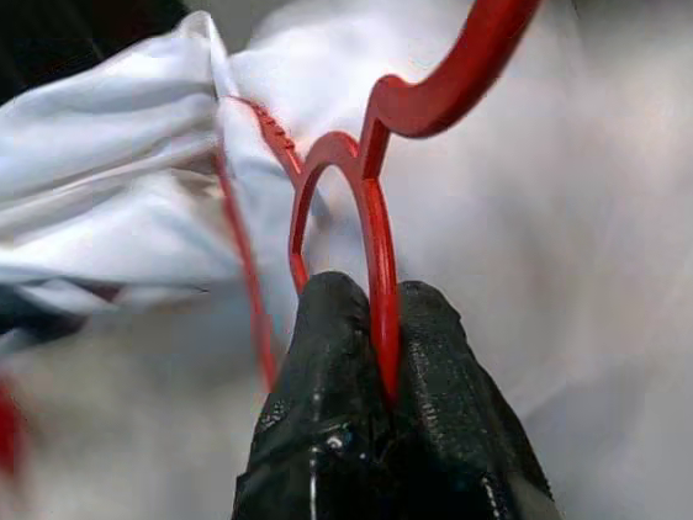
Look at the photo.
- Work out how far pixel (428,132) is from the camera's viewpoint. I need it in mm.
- Depth: 61 mm.
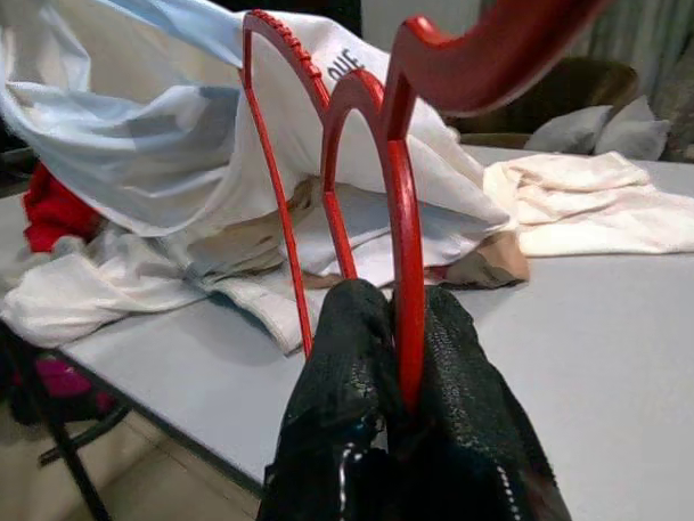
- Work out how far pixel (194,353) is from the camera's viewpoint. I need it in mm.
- Depth: 340 mm.
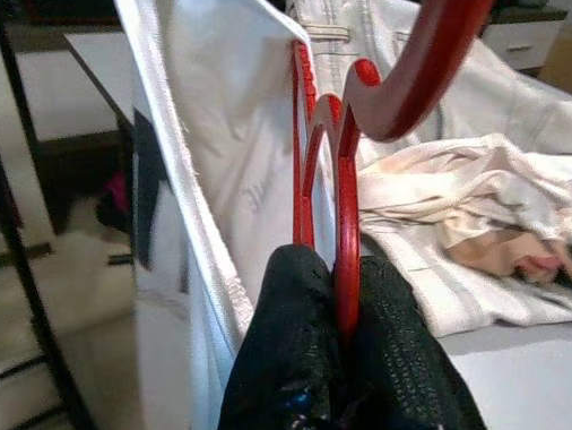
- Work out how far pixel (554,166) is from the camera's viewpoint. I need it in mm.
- Depth: 432 mm.
